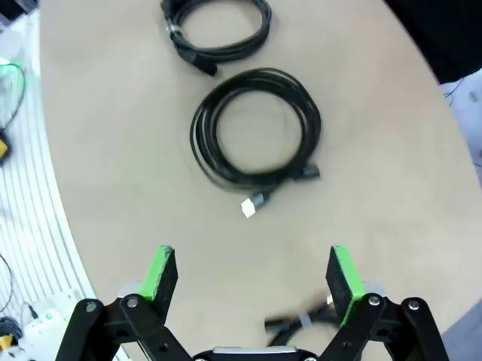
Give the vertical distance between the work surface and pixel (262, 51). 0 mm.
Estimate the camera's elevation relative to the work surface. 326 mm.
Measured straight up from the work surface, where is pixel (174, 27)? 21 mm.
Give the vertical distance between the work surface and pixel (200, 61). 19 mm.
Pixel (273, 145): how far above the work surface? 0 mm.
